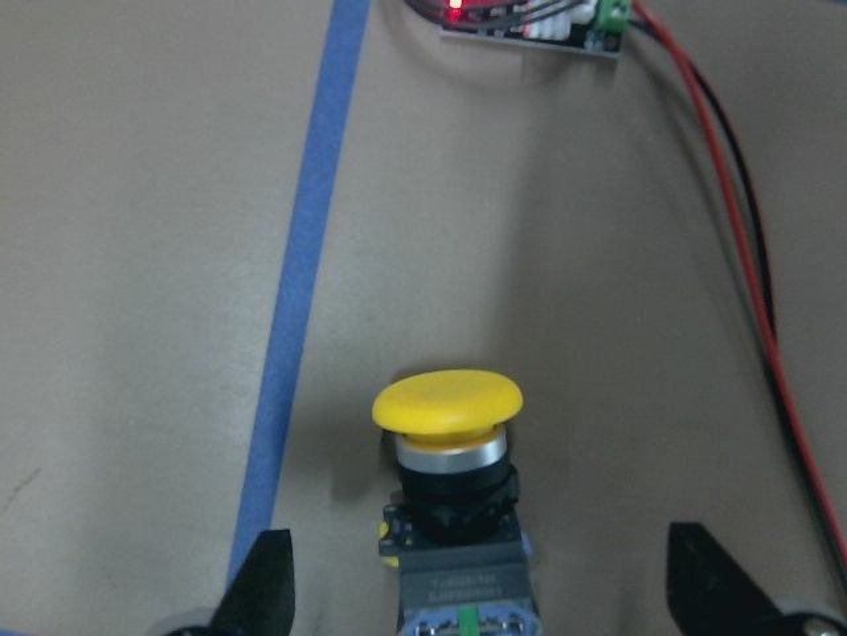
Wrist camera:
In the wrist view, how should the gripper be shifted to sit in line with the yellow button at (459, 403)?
Move 0.2 inches left and 1.5 inches up.
